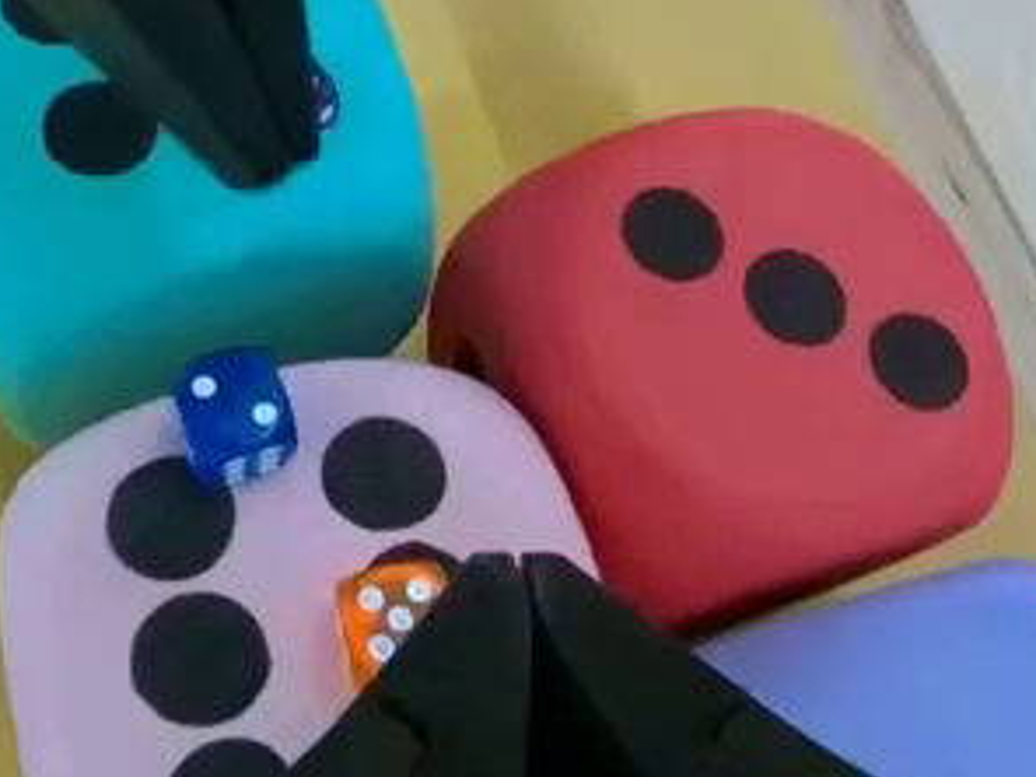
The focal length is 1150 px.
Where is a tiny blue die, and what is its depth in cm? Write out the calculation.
Pixel: (229, 425)
Opposite edges: (219, 351), (251, 480)
Span in the image = √((251 − 219)² + (480 − 351)²) = 133 px
Actual span ≈ 1.8 cm
Depth = focal length × actual span / span in the image = 1150 × 1.8 / 133 = 15.6 cm
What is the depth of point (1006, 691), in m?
0.162
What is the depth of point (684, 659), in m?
0.081
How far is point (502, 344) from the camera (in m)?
0.183
